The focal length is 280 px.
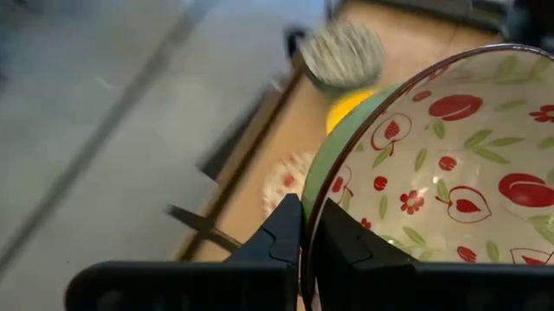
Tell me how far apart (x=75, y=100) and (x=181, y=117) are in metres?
0.85

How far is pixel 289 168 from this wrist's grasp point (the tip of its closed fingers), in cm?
37.3

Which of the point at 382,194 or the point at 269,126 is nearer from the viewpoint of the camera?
the point at 382,194

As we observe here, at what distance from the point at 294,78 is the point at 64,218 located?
1626 mm

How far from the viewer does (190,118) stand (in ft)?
5.35

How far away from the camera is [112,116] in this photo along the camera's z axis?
1763 millimetres

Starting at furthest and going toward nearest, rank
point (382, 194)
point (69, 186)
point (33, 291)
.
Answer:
point (69, 186)
point (33, 291)
point (382, 194)

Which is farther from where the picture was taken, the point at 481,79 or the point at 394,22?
the point at 394,22

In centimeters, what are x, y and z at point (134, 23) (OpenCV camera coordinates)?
(-110.5, -102.8, 211.5)

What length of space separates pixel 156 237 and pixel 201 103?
787mm

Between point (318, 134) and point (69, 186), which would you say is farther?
point (69, 186)

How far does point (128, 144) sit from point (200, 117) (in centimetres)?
46.3

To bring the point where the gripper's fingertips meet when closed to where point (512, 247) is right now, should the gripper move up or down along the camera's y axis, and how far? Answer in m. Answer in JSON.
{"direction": "down", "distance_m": 0.024}

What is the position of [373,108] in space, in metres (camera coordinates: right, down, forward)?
(0.030, -0.016, 0.088)

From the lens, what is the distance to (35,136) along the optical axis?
1.82 metres

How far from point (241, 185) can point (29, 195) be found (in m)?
1.83

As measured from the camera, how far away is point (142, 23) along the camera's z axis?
209.6 centimetres

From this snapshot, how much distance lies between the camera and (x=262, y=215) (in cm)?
45.2

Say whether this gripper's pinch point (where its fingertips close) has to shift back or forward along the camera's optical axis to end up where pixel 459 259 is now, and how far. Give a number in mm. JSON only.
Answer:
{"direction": "forward", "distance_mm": 29}

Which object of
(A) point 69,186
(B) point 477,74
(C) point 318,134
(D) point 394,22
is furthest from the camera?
(A) point 69,186

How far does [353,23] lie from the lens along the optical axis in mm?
460

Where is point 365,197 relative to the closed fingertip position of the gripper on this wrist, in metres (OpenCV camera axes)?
(0.030, -0.001, 0.022)

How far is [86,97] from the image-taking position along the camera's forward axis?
188.0 cm

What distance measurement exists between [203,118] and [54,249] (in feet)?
3.42

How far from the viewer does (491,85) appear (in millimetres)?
114

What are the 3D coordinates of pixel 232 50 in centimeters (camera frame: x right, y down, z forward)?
(-30.3, -69.4, 179.5)

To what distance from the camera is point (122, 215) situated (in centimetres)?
146.4
